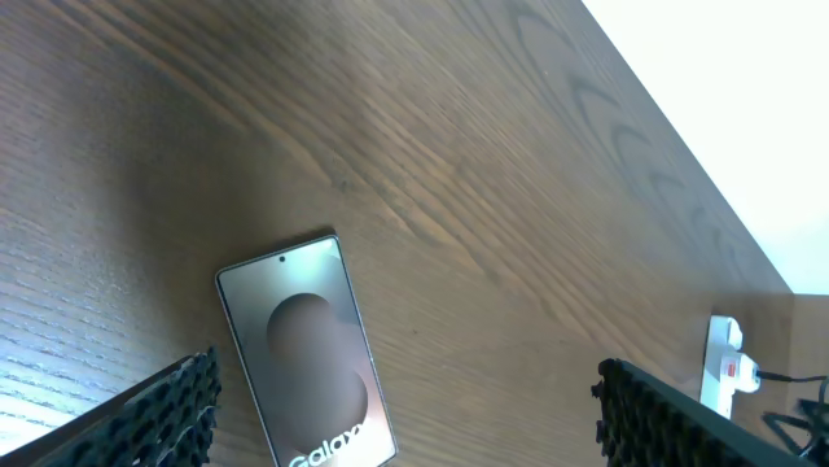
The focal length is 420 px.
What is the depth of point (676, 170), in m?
0.624
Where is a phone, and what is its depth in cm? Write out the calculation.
Location: (286, 292)
Edge pixels: (249, 382), (368, 346)
Size in the image = sqrt((368 - 249)**2 + (382 - 346)**2) = 124 px
Physical size ~ 7.7 cm
Depth = focal length * physical size / size in the image = 420 * 7.7 / 124 = 26.1 cm
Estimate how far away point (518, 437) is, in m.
0.387
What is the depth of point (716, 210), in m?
0.720
